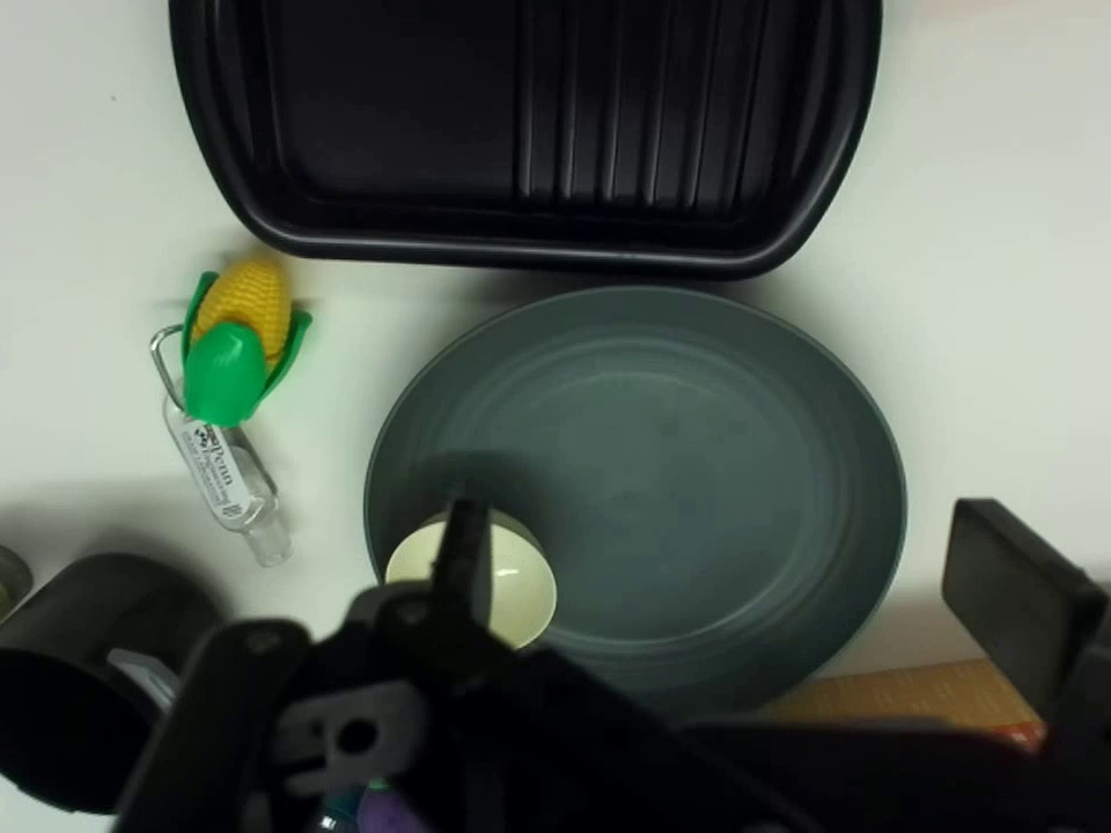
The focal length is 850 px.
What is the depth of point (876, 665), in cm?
47.4
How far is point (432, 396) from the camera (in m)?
0.40
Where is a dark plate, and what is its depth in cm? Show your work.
Location: (686, 464)
Edge pixels: (420, 371), (885, 594)
Apparent size = √((885 - 420)² + (594 - 371)²) = 516 px
Physical size ≈ 24.2 cm
Depth = focal length · physical size / apparent size = 850 · 24.2 / 516 = 39.9 cm
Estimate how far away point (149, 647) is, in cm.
40.3
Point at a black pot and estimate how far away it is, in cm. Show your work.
Location: (98, 619)
Edge pixels: (7, 779), (137, 556)
Apparent size = √((137 - 7)² + (779 - 556)²) = 258 px
Physical size ≈ 12.8 cm
Depth = focal length · physical size / apparent size = 850 · 12.8 / 258 = 42.2 cm
